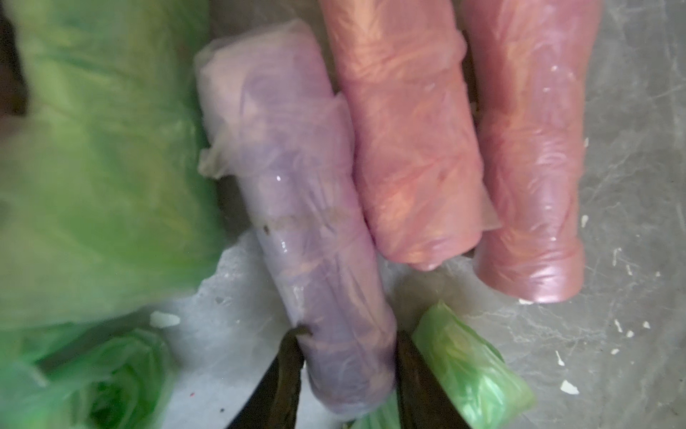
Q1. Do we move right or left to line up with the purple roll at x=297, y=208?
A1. Left

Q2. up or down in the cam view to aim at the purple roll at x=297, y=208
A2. Up

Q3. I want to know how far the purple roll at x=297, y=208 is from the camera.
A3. 64 mm

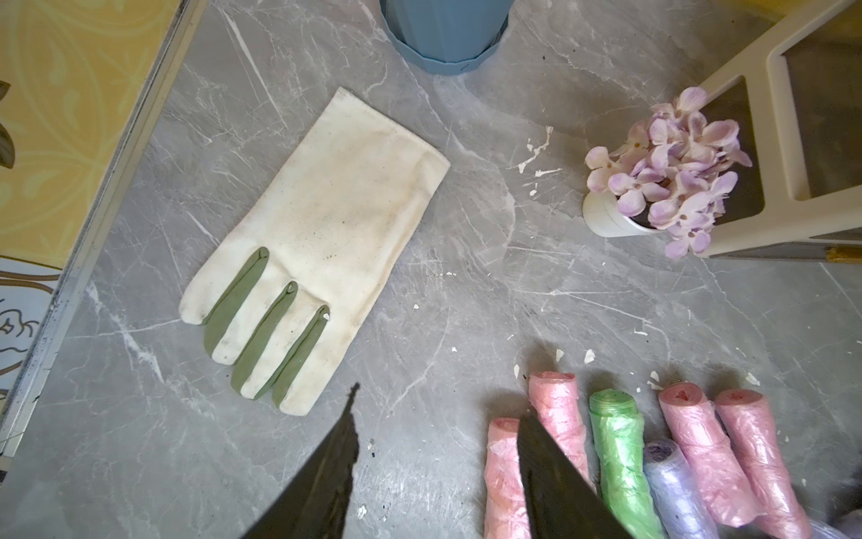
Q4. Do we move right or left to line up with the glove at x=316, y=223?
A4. Left

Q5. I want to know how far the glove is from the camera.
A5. 269 mm

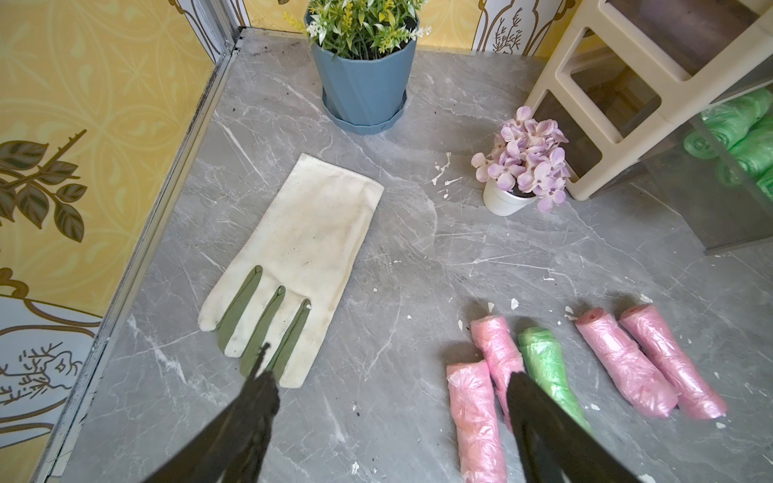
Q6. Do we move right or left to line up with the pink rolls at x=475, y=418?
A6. Right

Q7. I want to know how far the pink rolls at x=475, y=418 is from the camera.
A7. 252 mm

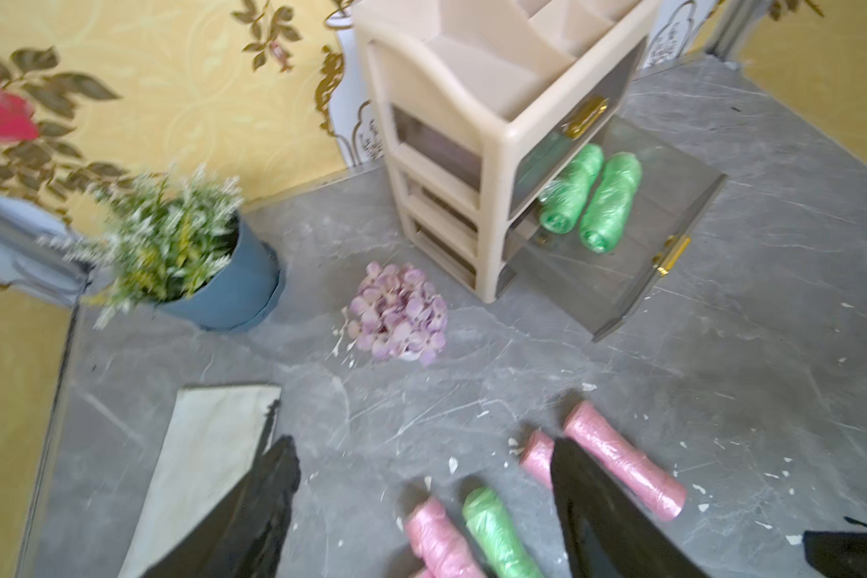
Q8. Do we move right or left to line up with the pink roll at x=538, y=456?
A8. Right

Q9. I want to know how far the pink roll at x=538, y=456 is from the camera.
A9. 320 mm

